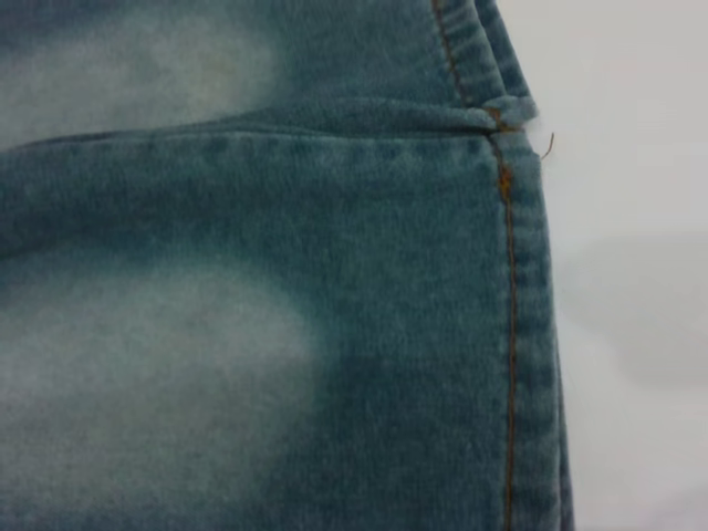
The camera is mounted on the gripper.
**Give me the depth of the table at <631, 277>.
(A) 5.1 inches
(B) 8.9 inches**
B

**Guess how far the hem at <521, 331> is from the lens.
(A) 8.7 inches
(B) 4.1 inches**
A

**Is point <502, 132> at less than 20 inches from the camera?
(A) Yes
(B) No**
A

